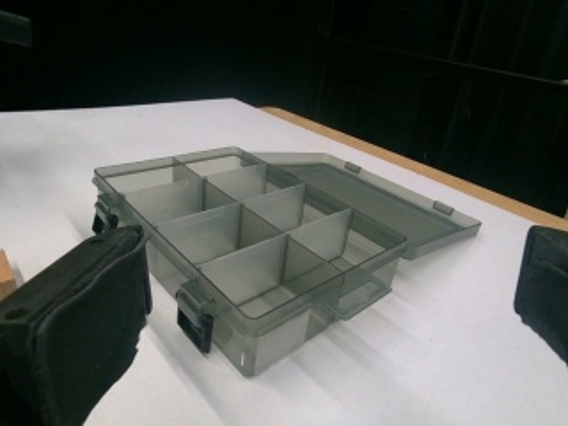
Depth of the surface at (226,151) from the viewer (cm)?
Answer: 36.1 centimetres
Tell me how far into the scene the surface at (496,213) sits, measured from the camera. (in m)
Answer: 0.408 metres
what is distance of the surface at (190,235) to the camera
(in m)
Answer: 0.251 metres
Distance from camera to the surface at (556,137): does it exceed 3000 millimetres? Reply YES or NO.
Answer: NO
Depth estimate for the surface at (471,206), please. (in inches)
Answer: 16.4 inches
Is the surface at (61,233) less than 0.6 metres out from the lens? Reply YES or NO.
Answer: YES
